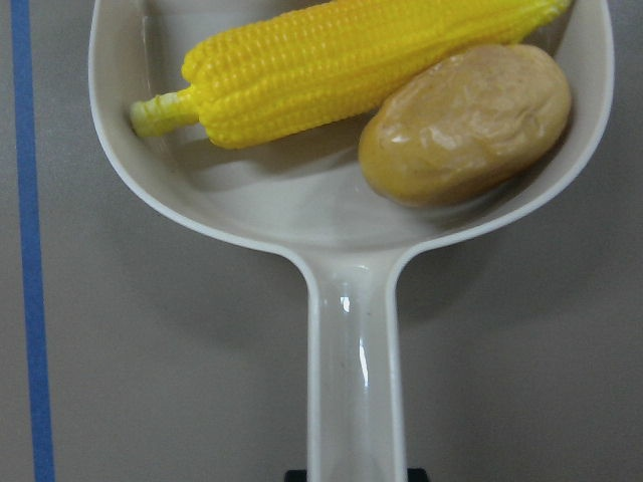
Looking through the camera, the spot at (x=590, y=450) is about 22.3cm away.
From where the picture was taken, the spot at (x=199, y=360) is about 23.1cm away.
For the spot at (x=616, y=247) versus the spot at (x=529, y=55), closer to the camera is the spot at (x=529, y=55).
